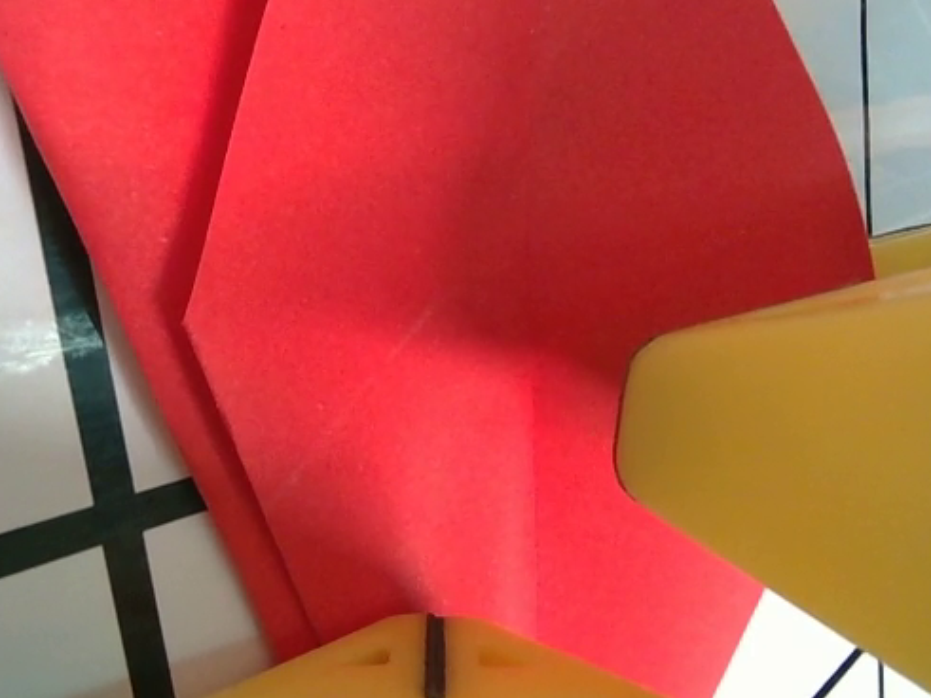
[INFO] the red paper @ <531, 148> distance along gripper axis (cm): 3.8
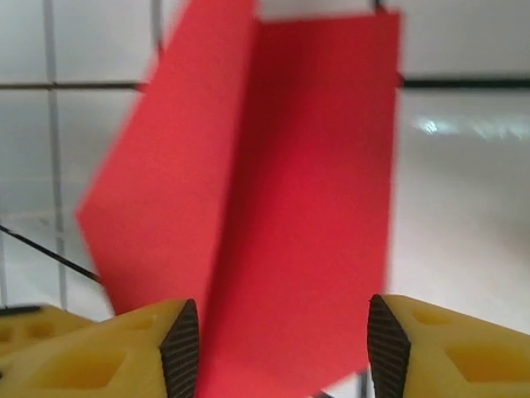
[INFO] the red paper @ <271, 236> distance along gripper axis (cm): 5.8
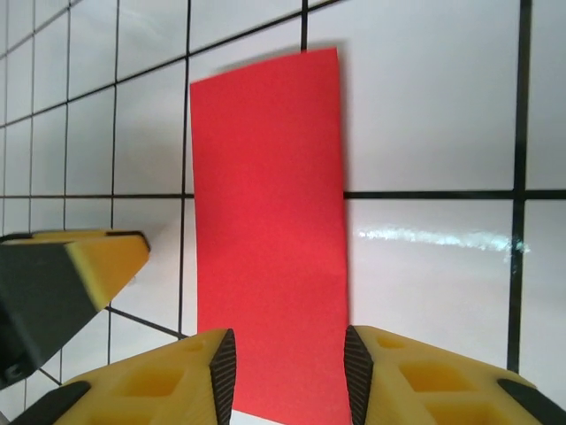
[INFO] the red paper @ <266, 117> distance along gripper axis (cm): 14.0
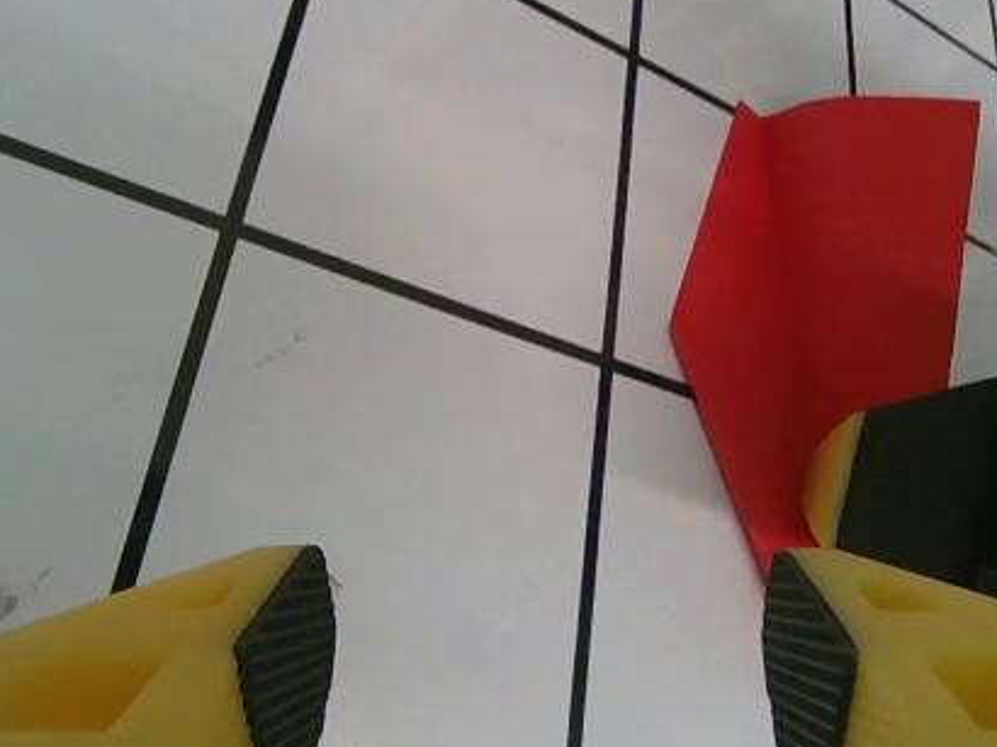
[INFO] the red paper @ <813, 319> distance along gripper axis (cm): 17.3
